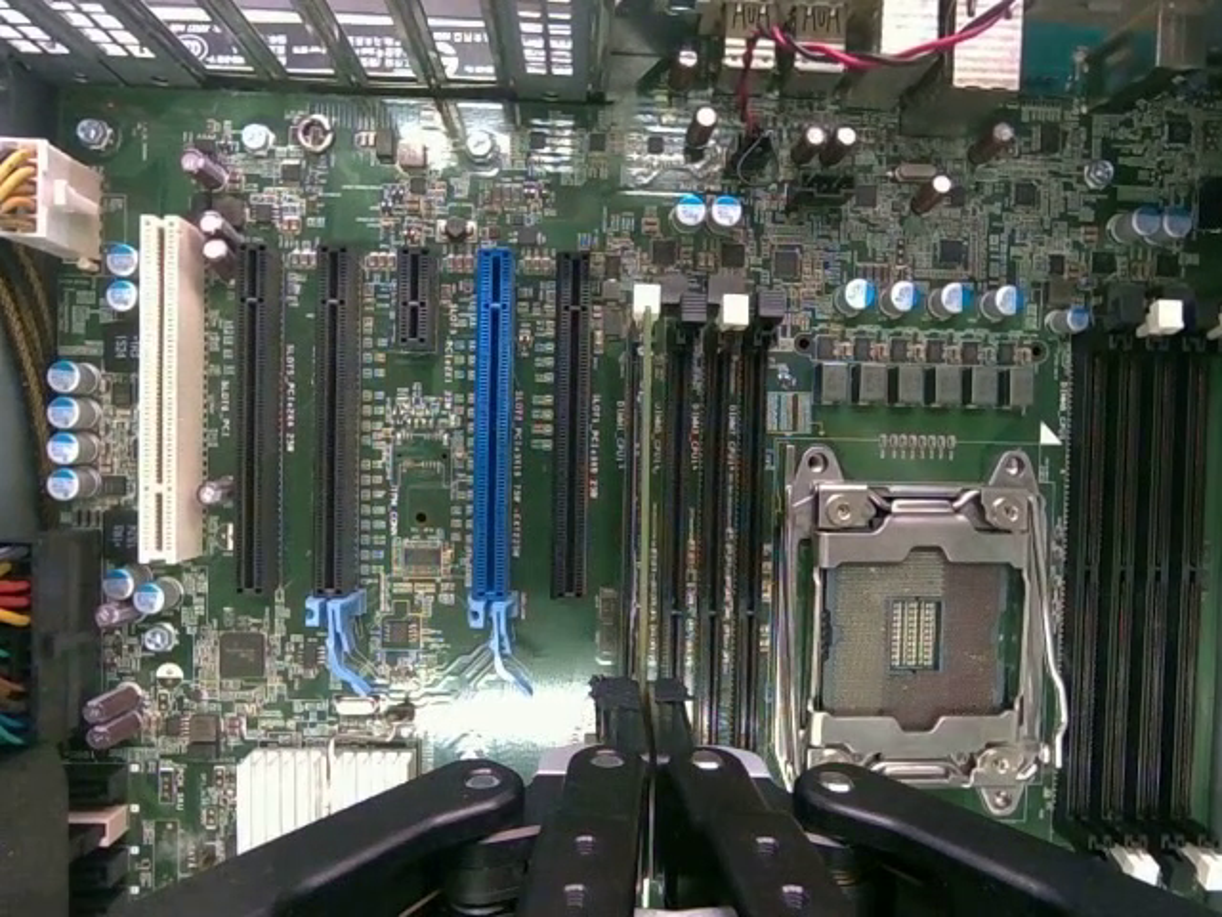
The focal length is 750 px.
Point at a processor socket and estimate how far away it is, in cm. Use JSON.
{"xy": [915, 610], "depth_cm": 20.8}
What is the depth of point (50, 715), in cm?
18.0
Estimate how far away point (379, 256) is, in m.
0.201
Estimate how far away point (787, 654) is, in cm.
20.8
